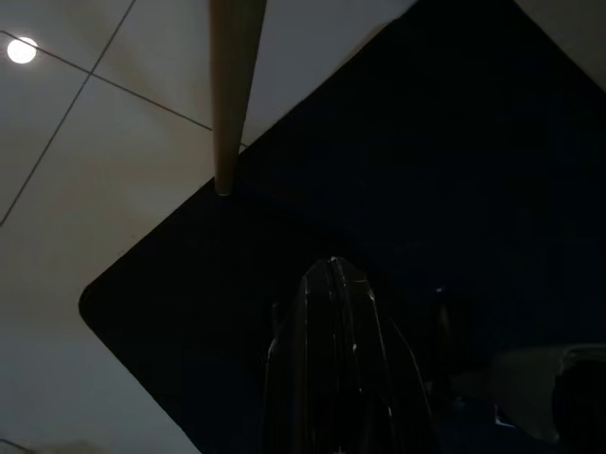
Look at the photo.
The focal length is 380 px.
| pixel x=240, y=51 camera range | 11.8 inches |
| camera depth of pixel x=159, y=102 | 26.3 inches |
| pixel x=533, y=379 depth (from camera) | 15.0 inches |
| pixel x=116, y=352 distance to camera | 23.6 inches |
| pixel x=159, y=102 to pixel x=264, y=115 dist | 7.5 inches |
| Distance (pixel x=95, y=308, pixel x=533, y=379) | 24.6 inches |
